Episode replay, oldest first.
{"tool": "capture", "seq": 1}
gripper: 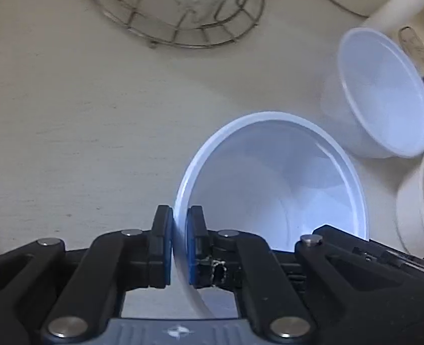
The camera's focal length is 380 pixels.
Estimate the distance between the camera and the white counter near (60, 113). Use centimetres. The range from the camera to the white counter near (60, 113) is 21.9 cm.
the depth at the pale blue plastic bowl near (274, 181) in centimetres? The depth of the pale blue plastic bowl near (274, 181) is 20.9 cm.
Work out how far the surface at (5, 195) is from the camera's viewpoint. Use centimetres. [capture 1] The z-distance from the camera to the surface at (5, 195) is 19.4 cm.
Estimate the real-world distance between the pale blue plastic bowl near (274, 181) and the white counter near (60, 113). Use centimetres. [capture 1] A string stretched from the pale blue plastic bowl near (274, 181) to the white counter near (60, 113) would measure 13.5 cm.
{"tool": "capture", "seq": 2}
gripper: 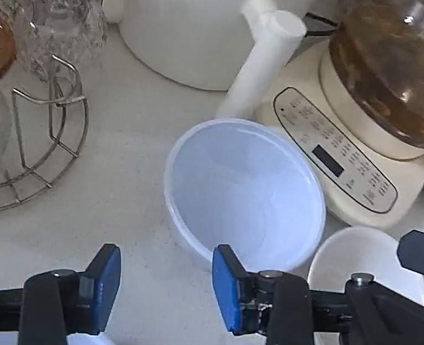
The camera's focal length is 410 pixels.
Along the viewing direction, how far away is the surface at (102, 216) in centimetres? Seen from the camera, the surface at (102, 216) lies at a depth of 28.2 cm.
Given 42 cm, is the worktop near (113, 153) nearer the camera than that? yes
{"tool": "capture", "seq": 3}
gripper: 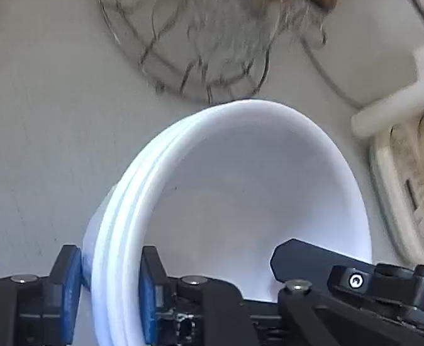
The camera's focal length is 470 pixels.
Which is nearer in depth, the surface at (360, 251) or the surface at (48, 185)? Out of the surface at (360, 251) and the surface at (48, 185), closest to the camera is the surface at (360, 251).
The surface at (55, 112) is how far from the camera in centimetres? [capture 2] Measured from the camera, the surface at (55, 112) is 30.6 cm away.
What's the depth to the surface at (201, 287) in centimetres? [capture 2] Measured from the camera, the surface at (201, 287) is 28.2 cm away.
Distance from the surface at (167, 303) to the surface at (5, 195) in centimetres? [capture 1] Measured point to point, the surface at (5, 195) and the surface at (167, 303) are 11.4 cm apart.
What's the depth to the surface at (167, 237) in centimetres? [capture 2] The distance from the camera to the surface at (167, 237) is 29.2 cm.
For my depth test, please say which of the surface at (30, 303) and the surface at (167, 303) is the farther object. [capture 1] Ranking the surface at (30, 303) and the surface at (167, 303) by depth, the farther comes out as the surface at (167, 303).
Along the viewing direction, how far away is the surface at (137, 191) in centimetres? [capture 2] The camera depth at the surface at (137, 191) is 30.2 cm.
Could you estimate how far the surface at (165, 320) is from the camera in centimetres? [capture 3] From where the picture was taken, the surface at (165, 320) is about 10.4 cm away.
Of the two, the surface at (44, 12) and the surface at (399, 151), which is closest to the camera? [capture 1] In the comparison between the surface at (44, 12) and the surface at (399, 151), the closer to the camera is the surface at (44, 12).
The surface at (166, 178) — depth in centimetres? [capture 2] The distance from the camera to the surface at (166, 178) comes out to 26.3 cm.
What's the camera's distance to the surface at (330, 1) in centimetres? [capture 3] The camera depth at the surface at (330, 1) is 25.7 cm.
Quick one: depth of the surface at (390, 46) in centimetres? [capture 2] Looking through the camera, the surface at (390, 46) is about 30.3 cm away.
